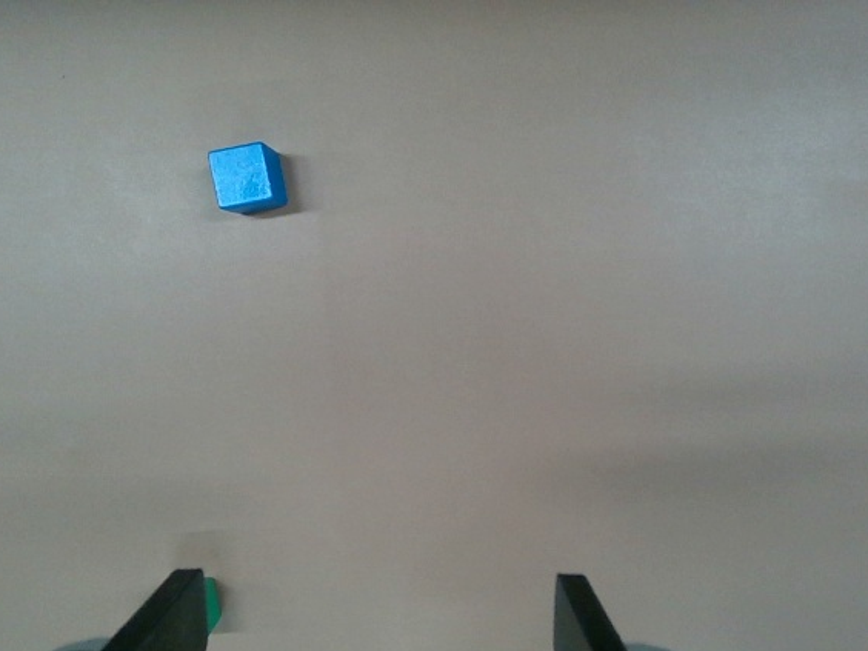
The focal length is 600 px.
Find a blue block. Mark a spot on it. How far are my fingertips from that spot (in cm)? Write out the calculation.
Where the fingertips would meet: pixel (386, 588), depth ≈ 16.4 cm
Blue block: pixel (248, 180), depth ≈ 50.6 cm
Forward = object depth - fingertip depth = 50.6 - 16.4 = 34.2 cm
Right of the fingertips ≈ -14.0 cm
Down from the fingertips ≈ -22.2 cm
Distance = √(forward² + right² + down²) = √(34.2² + (-14.0)² + (-22.2)²) = 43.1 cm
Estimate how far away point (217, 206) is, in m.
0.559
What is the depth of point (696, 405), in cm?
57.7
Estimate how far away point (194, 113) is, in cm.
54.4
